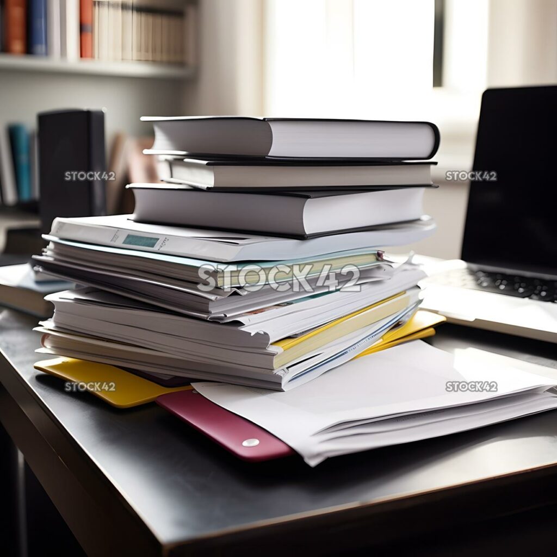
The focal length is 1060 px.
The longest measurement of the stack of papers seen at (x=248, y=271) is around 13.9 inches.
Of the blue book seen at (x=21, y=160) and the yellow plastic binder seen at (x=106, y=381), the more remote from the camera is the blue book.
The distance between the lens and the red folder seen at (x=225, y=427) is 31.1 inches.
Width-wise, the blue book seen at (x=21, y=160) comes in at 1.7 inches.
